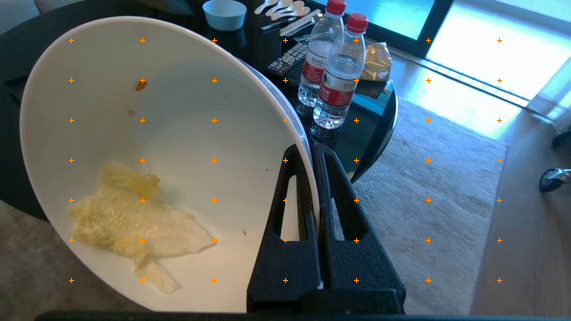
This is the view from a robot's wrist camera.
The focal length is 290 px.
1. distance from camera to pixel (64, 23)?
Approx. 73.5 cm.
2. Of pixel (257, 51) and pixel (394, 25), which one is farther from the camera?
Pixel (394, 25).
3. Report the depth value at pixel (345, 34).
Approx. 46.2 cm.
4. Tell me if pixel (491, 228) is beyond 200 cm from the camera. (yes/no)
No.
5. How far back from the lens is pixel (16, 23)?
Approx. 92.6 cm.
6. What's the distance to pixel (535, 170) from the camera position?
Approx. 124.1 cm.
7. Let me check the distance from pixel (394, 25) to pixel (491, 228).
Approx. 139.8 cm.
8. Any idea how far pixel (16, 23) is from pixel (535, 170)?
Approx. 202.1 cm.
